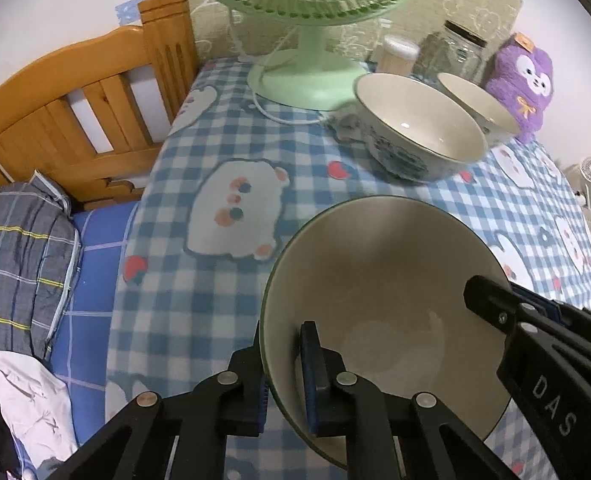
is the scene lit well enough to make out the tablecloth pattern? Yes, the lighting is bright and even enough to see the checks and the printed animals clearly.
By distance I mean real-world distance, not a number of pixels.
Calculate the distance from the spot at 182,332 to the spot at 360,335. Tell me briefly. Close to 111 mm.
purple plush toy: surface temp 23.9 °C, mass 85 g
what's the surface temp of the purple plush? The purple plush's surface temp is 23.9 °C.
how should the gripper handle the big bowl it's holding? Grip the rim firmly but gently, and lower it slowly so it doesn't chip or knock the table.
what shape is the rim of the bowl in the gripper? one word Round
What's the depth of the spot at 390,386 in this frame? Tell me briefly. 122 mm, roughly.
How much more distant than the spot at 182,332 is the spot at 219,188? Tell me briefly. Close to 59 mm.
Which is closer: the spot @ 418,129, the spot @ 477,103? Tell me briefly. Looks like the spot @ 418,129.
